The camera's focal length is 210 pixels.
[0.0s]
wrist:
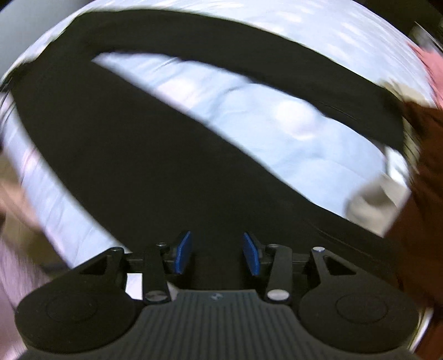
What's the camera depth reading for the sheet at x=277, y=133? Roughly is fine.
282 mm.
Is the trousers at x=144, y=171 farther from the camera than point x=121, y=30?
No.
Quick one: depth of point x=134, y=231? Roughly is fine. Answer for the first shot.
207 mm.
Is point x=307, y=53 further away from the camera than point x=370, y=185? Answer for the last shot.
Yes.
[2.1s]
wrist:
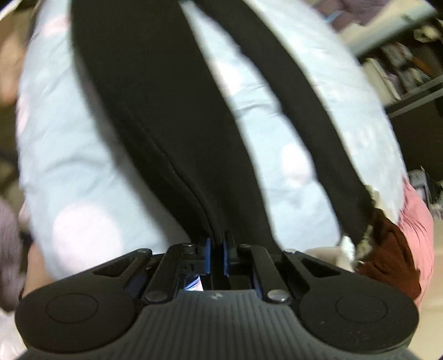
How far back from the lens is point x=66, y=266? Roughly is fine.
140 mm.
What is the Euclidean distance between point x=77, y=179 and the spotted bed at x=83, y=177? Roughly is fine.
7 mm.
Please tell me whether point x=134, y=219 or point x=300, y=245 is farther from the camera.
Point x=300, y=245.
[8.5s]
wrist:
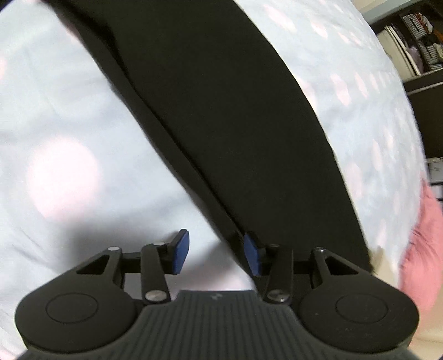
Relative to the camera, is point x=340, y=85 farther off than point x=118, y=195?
Yes.
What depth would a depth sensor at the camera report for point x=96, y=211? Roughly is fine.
147 mm.
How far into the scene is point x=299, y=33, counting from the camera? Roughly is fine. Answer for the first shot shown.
391 mm.
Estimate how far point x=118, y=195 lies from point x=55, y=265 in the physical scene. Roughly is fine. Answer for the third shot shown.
88 mm.
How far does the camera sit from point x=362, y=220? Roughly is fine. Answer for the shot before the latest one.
365 mm.
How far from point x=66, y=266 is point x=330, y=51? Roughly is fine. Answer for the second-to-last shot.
1044 mm.
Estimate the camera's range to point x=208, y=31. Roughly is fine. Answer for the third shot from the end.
352 mm.
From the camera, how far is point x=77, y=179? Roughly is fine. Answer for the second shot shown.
162 mm.
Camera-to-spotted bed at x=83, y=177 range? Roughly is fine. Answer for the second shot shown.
165 mm.
